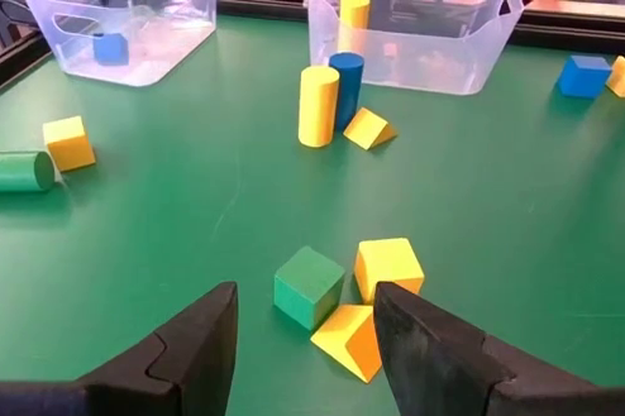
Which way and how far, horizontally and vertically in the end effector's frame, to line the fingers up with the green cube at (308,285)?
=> Aligning the claw with the green cube at (308,285) in the gripper frame takes 0.8 cm to the right and 4.8 cm down.
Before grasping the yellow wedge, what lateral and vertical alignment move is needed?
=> 2.8 cm to the right and 7.1 cm down, roughly.
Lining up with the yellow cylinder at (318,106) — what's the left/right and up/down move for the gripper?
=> The offset is 2.5 cm to the right and 3.7 cm up.
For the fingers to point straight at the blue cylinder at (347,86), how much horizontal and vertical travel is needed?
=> 5.0 cm to the right and 5.3 cm up should do it.
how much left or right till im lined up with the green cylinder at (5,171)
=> I'd say 21.3 cm to the left.
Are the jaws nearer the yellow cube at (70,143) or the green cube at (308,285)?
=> Looks like the green cube.
